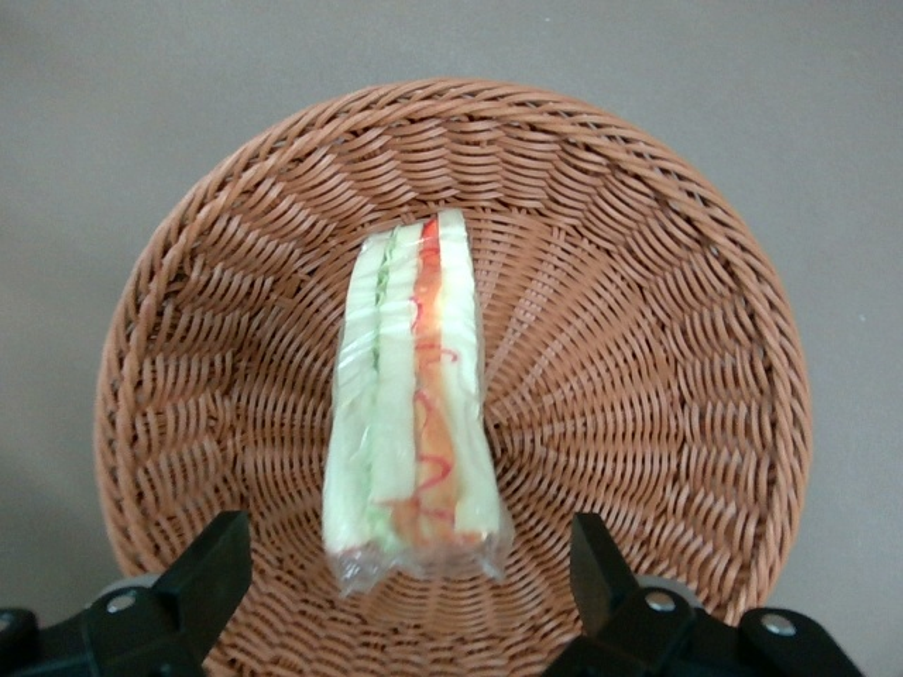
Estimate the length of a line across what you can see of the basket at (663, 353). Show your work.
Physical size ≈ 28.5 cm
Opposite edges: (99, 377), (807, 377)
Apparent size = 807 - 99 = 708 px
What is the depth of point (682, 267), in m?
0.23
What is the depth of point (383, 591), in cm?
27.2
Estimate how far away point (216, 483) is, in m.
0.26
